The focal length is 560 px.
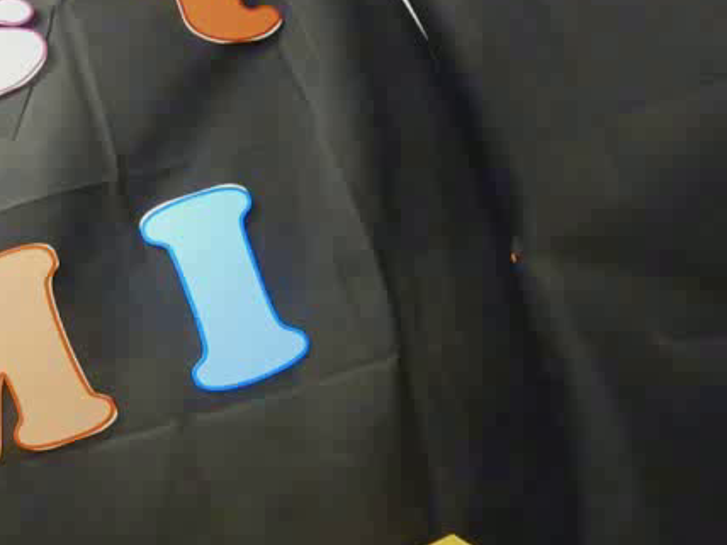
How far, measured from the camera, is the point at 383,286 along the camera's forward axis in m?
0.84

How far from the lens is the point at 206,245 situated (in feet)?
2.56

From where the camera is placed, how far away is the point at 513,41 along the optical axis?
0.93 metres

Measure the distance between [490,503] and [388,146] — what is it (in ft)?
2.23

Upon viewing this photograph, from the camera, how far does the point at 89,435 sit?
0.65 meters

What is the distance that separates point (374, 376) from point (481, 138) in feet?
1.83

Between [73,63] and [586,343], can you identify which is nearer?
[73,63]

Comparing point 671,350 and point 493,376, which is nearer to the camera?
point 671,350

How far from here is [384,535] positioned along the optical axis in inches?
29.90

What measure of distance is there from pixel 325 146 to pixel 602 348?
1.930ft

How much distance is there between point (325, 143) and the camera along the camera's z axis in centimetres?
88.5

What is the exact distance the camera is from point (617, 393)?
2.905 feet

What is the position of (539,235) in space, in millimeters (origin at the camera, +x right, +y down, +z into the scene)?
(320, -85, 983)

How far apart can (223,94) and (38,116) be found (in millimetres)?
296

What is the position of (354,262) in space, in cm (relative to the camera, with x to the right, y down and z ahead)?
(-1.3, -1.9, 84.3)

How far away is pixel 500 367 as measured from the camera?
0.91 metres

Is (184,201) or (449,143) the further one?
(449,143)

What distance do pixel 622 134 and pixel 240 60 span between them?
0.63m

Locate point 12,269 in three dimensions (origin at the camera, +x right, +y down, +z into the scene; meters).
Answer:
(-0.477, -0.023, 0.670)

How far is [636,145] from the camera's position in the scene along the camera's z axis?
790 millimetres

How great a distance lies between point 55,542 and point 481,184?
0.96 m
